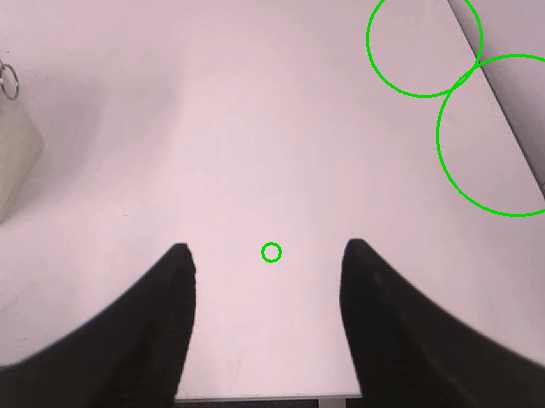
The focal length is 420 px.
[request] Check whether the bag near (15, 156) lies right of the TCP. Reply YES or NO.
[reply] NO
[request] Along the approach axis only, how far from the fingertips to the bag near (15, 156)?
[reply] 25.1 centimeters
